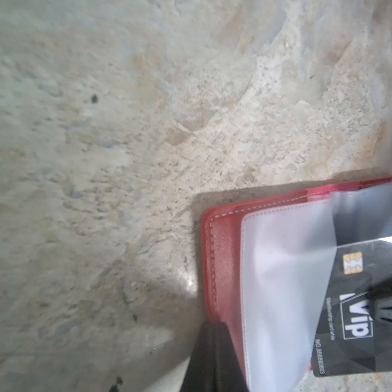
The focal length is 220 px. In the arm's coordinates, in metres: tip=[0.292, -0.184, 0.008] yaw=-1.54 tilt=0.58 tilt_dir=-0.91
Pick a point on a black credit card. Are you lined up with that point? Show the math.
Black credit card: at (359, 314)
Going straight down, the gripper lands at: (210, 332)
Error right in the picture ≈ 0.086 m
Error up in the picture ≈ -0.012 m, after correcting for the viewing angle (in raw pixels, the point is above the landing spot)
Picture right, in the arm's axes = (cos(yaw), sin(yaw)) = (cos(-1.54), sin(-1.54)) = (0.031, -1.000)
Picture up, in the arm's axes = (-sin(yaw), cos(yaw)) = (1.000, 0.031)
Move = error right * picture right + error up * picture up = 0.086 * (0.031, -1.000) + (-0.012) * (1.000, 0.031) = (-0.009, -0.086) m
New position = tip + move = (0.292, -0.184) + (-0.009, -0.086) = (0.283, -0.270) m
Length of the move = sqrt((-0.009)^2 + (-0.086)^2) = 0.086 m
Lined up (within 0.02 m)? 0.086 >= 0.02, so no
